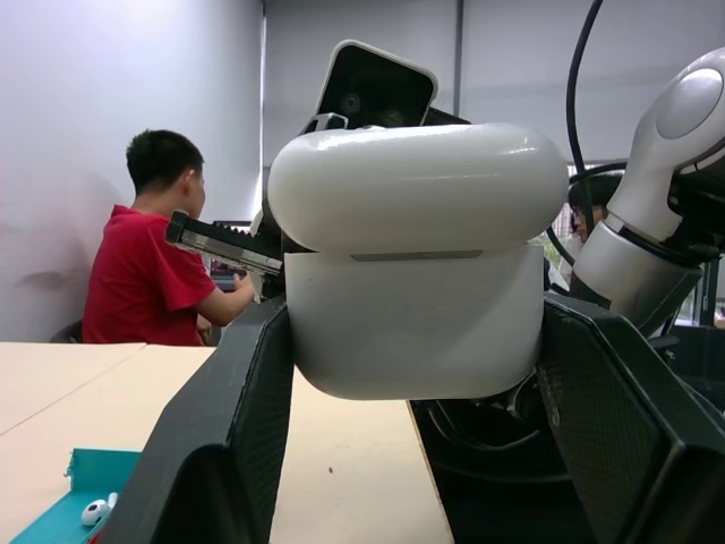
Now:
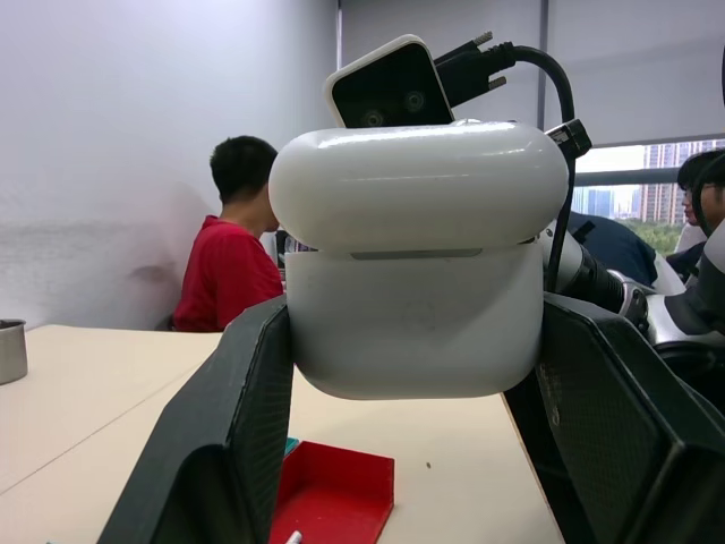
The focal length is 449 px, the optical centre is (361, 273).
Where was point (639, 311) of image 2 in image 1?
hidden
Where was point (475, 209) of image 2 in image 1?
moved
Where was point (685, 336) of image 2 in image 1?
hidden
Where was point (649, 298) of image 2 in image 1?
hidden
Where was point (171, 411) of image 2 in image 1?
on the gripper
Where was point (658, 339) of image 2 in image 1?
hidden
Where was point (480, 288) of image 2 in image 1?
moved
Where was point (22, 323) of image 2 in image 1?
out of view
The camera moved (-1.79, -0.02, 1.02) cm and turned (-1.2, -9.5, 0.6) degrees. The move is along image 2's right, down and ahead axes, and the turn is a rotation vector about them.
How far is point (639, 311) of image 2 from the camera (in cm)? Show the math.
Match in image 1: hidden, so can't triangulate
Depth by eye ≈ 33.0 cm
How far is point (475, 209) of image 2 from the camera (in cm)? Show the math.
Match in image 1: it moved, so can't triangulate
Depth by eye ≈ 7.6 cm
